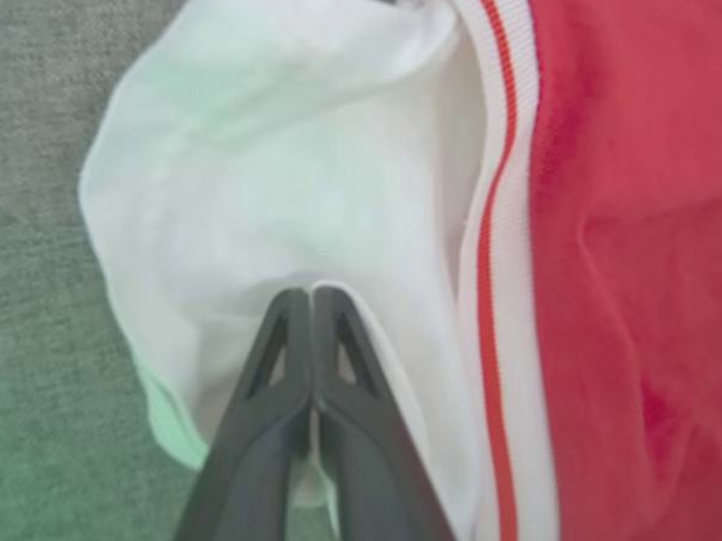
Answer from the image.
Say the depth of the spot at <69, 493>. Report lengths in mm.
96 mm
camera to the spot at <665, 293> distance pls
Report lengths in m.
0.150 m
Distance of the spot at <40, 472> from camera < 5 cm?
no
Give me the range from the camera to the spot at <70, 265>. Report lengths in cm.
9.5 cm
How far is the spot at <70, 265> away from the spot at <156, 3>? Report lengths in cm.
4.9 cm
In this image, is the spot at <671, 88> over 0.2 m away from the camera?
no
